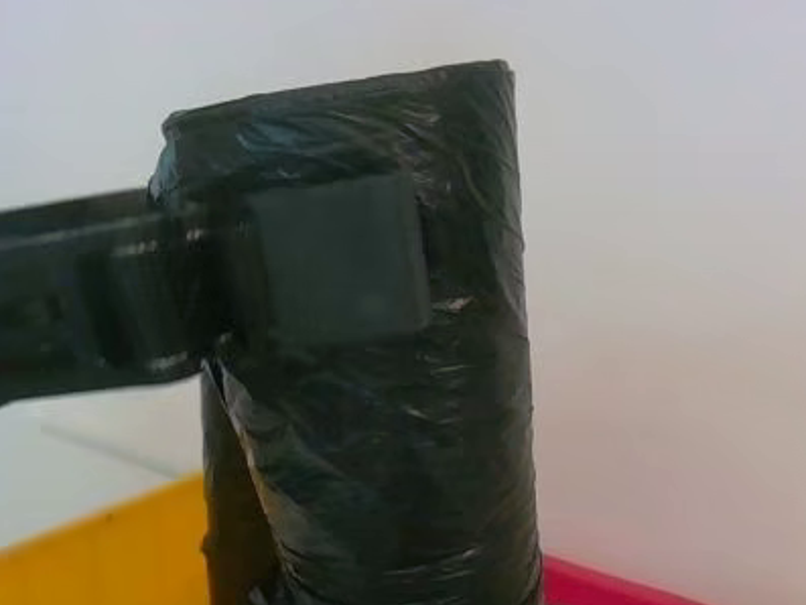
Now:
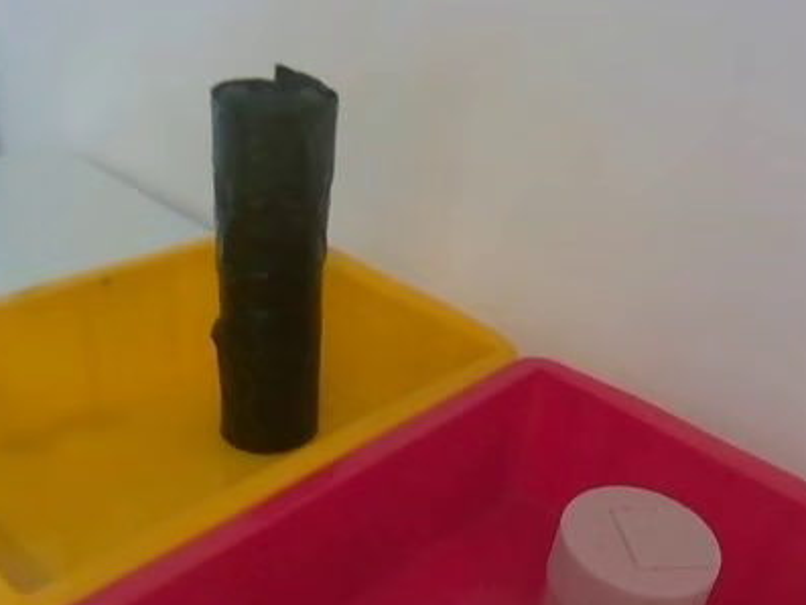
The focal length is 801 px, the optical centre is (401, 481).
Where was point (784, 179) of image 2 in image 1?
[609, 388]
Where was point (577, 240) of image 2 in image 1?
hidden
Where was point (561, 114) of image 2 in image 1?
hidden
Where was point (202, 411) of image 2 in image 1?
out of view
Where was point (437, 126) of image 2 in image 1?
hidden
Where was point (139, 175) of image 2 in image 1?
[94, 437]
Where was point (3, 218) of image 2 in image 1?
out of view
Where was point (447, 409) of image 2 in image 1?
hidden
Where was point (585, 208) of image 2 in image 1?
hidden
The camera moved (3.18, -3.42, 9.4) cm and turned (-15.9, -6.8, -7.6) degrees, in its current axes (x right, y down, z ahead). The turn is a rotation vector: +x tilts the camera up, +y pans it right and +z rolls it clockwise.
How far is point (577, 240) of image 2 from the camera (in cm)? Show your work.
Same point in image 1: hidden, so can't triangulate
Estimated depth ≈ 39.8 cm
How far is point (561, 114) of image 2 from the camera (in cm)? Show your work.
Same point in image 1: hidden, so can't triangulate
Estimated depth ≈ 37.7 cm
